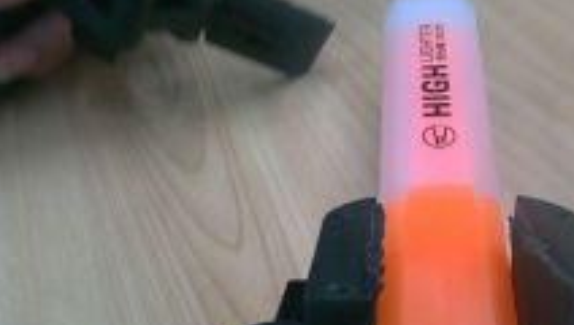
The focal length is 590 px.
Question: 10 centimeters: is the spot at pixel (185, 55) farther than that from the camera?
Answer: yes

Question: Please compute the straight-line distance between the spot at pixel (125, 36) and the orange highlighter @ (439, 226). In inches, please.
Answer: approximately 5.0 inches

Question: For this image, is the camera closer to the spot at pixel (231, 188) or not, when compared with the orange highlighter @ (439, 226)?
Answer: no

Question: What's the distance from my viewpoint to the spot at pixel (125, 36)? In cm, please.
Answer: approximately 18.8 centimeters

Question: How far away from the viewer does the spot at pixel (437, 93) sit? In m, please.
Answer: approximately 0.130 meters

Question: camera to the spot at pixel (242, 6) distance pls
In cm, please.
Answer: approximately 20.1 centimeters

